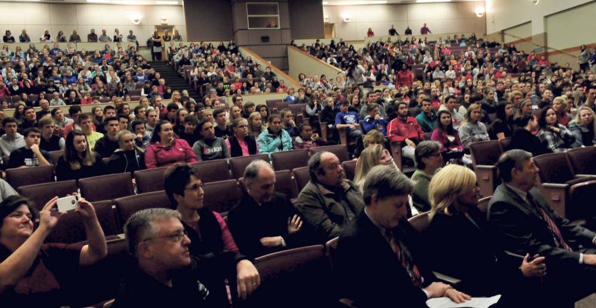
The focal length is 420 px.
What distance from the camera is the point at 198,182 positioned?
1.90 m

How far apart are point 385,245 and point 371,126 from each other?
367cm

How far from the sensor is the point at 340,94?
859 cm

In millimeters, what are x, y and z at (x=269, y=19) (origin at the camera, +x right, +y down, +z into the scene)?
(-899, -4313, 13516)

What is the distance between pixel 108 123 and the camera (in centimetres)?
368

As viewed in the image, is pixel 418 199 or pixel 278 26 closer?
pixel 418 199

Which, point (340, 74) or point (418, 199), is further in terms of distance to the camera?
point (340, 74)

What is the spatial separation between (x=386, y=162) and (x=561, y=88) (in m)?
5.80

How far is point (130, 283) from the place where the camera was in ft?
4.18

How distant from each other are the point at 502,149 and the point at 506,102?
0.96 metres

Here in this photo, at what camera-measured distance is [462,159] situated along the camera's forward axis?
4082 mm

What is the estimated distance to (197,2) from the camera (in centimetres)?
1378

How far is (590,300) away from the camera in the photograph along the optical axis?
7.12ft

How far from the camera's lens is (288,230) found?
2092 mm

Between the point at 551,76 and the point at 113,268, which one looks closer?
the point at 113,268

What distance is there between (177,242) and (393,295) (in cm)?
74

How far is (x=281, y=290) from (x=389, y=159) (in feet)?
4.60

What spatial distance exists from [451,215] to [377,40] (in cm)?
1417

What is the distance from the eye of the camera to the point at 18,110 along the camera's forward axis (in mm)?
5520

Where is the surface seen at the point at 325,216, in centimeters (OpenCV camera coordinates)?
(13, 31, 206)

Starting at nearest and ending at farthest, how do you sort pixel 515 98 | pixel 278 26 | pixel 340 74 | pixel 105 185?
pixel 105 185
pixel 515 98
pixel 340 74
pixel 278 26

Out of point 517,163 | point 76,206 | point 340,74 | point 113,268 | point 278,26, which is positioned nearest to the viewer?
point 76,206

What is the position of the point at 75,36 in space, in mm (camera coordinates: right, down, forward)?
(-6845, -3624, 12969)
